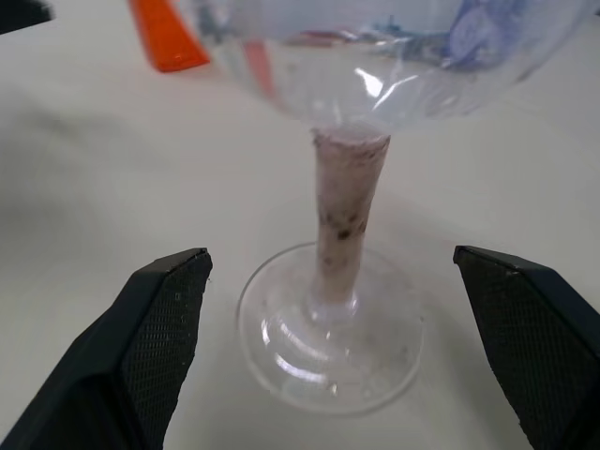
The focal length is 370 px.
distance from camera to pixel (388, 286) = 14.0cm
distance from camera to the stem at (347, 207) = 8.4cm
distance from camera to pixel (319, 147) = 7.5cm
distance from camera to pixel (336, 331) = 13.0cm
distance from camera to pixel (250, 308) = 13.6cm
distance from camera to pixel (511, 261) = 8.2cm
